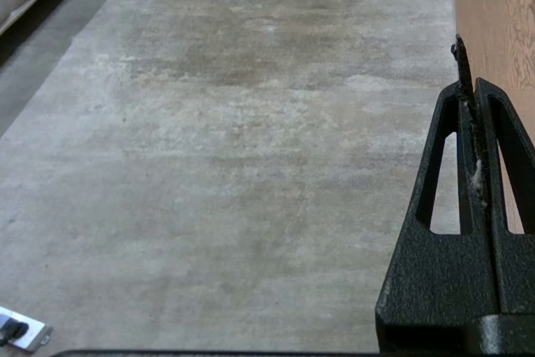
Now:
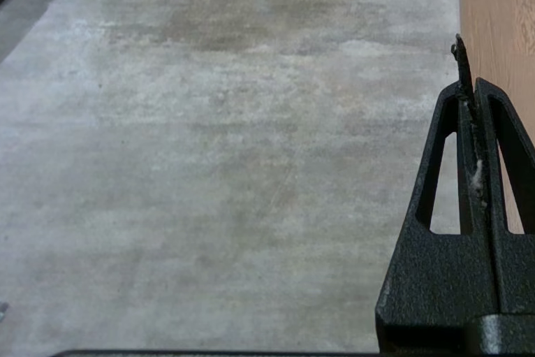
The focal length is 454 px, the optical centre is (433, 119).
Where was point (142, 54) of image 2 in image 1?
[161, 88]
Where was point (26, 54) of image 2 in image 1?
[54, 88]
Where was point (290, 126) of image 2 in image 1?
[301, 159]
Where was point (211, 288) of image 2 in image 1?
[234, 313]
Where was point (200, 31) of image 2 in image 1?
[215, 66]
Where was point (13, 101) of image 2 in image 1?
[45, 135]
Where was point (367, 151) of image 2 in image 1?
[371, 183]
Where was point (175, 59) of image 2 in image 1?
[193, 94]
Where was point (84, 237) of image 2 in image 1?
[117, 266]
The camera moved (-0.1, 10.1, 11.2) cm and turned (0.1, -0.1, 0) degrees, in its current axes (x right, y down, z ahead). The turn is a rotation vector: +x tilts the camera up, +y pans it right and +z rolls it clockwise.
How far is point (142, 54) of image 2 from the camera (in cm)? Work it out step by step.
Match in image 1: (161, 88)
Lens distortion: small
With the camera's turn undone = (161, 88) rotated by (-0.1, 0.1, 0) degrees = (162, 89)
Parallax in y = 89 − 54 = 35 px
Pixels from centre = 89 − 119 = -30 px
Depth = (focal length × move down − pixels from centre × move ahead) ÷ parallax = (454 × 10.1 − (-30) × 11.2) ÷ 35 = (4585.4 − (-336)) ÷ 35 = 4921.4 ÷ 35 = 140.6 cm
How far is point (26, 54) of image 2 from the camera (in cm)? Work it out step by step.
Match in image 1: (54, 88)
Lens distortion: too large to triangulate
Estimated depth ≈ 140.4 cm
